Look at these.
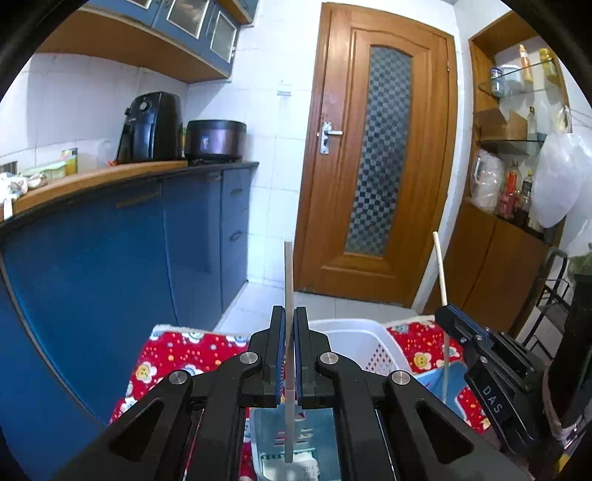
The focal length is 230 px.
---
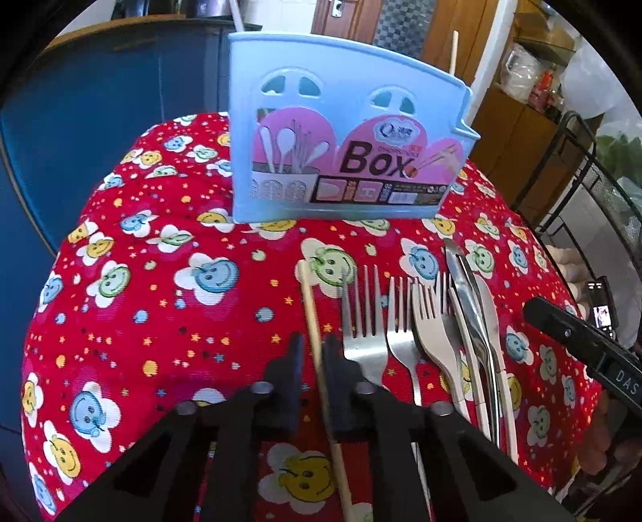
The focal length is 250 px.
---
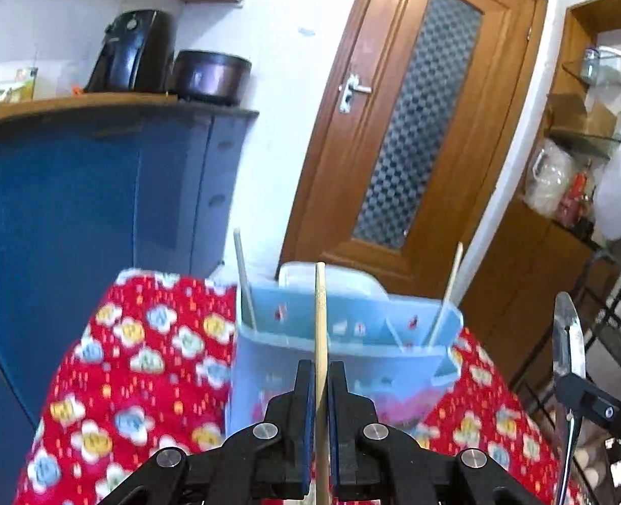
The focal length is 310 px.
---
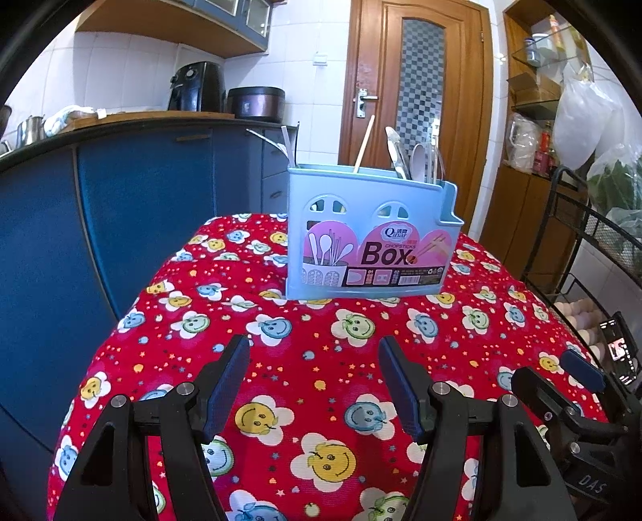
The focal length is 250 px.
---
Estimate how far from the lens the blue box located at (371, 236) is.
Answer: I'd estimate 22 centimetres.
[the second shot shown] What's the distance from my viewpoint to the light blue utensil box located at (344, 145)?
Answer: The light blue utensil box located at (344, 145) sits about 13 centimetres away.
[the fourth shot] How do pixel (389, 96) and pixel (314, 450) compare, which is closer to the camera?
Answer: That would be pixel (314, 450).
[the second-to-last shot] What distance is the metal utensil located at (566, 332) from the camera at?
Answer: Its depth is about 14 centimetres.
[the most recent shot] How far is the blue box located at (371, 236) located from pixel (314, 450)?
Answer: Straight line: 18 centimetres.
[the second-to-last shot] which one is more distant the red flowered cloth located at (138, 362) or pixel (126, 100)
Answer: Pixel (126, 100), it's more distant.
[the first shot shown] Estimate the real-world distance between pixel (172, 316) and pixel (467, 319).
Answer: They're about 79 centimetres apart.
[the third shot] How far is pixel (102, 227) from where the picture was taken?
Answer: Pixel (102, 227) sits about 56 centimetres away.
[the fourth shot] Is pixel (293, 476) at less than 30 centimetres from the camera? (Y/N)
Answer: Y
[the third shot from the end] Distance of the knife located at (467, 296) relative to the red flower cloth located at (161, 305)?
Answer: They're about 20 centimetres apart.
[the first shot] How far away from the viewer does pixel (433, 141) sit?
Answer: Looks like 100 centimetres.
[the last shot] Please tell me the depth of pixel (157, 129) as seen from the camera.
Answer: About 42 centimetres.
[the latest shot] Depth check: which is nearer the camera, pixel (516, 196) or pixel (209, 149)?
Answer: That would be pixel (209, 149).
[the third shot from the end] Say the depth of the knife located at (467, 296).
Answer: Somewhere near 16 centimetres.
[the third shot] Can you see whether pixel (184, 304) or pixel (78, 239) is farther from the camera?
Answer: Pixel (78, 239) is farther.
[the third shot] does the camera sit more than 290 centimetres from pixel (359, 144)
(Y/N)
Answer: N
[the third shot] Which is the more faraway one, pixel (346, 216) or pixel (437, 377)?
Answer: Pixel (346, 216) sits farther back.
